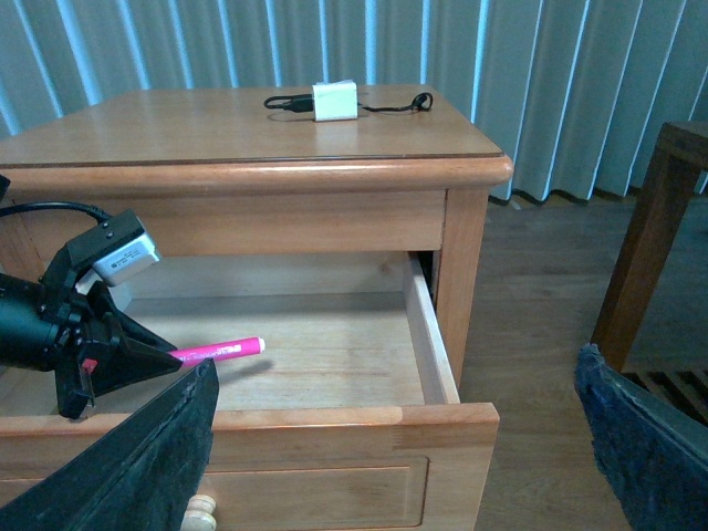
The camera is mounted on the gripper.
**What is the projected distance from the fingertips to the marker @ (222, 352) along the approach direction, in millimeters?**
216 mm

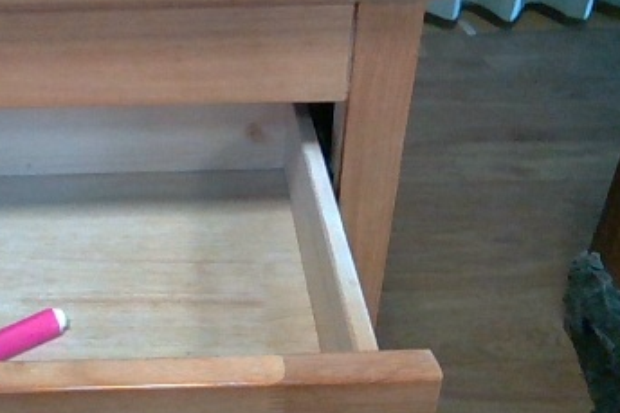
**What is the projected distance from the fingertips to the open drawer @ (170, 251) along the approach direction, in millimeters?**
285 mm

